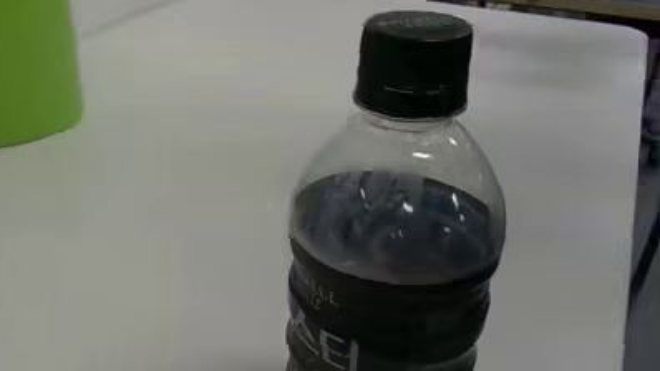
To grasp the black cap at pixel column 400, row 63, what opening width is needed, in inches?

1.1 inches

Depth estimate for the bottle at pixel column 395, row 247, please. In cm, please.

18.6 centimetres

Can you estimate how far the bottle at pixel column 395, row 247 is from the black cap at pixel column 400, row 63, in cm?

5.1 centimetres

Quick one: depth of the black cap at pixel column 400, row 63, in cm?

17.2 centimetres

